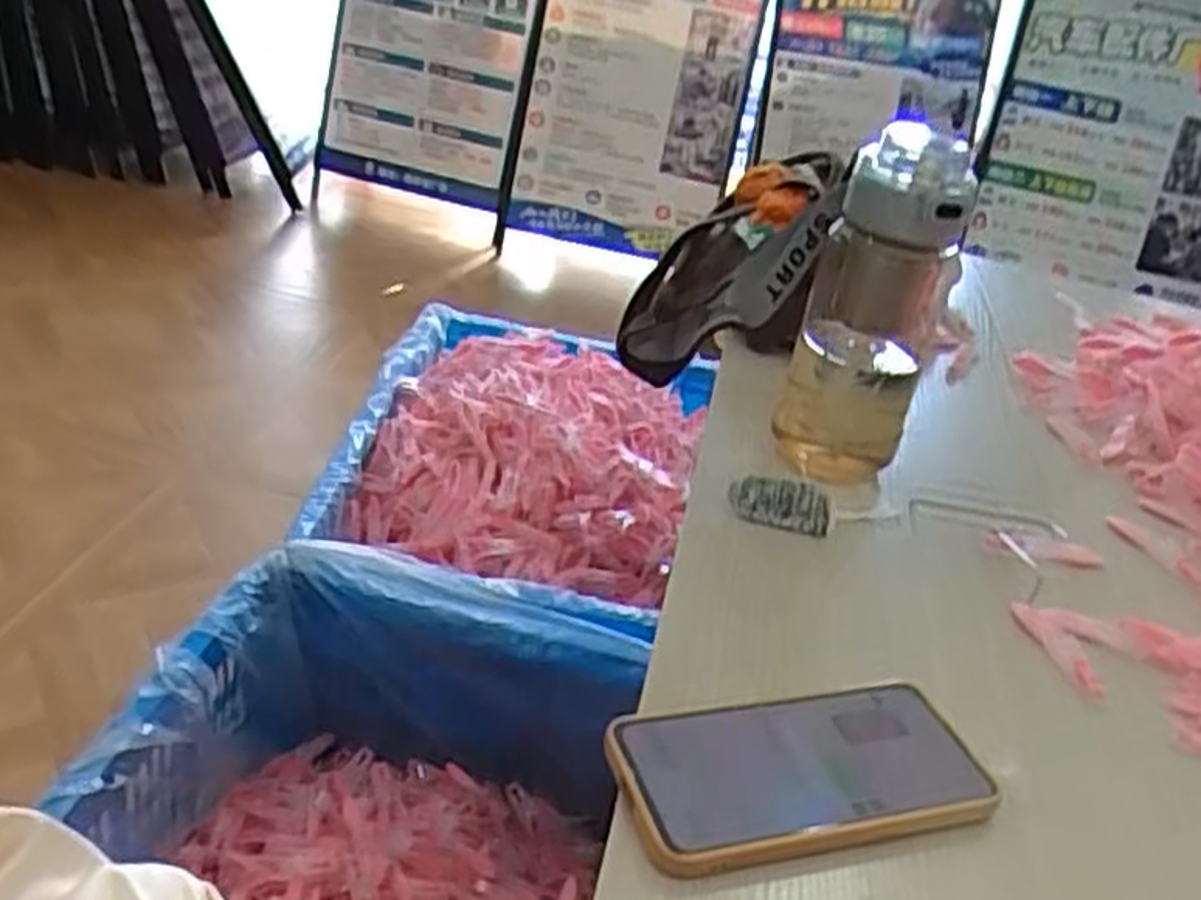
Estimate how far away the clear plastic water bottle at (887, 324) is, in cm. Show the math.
Edges: (934, 126), (819, 483)
True size across the line of sight ~ 23.4 cm
Apparent size = sqrt((934 - 819)**2 + (483 - 126)**2) = 375 px
Focal length ~ 1090 px
Distance = focal length * true size / apparent size = 1090 * 23.4 / 375 = 68.0 cm
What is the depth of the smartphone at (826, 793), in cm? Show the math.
Edges: (629, 803), (978, 761)
True size across the line of sight ~ 14.8 cm
Apparent size = sqrt((978 - 629)**2 + (803 - 761)**2) = 352 px
Distance = focal length * true size / apparent size = 1090 * 14.8 / 352 = 45.8 cm
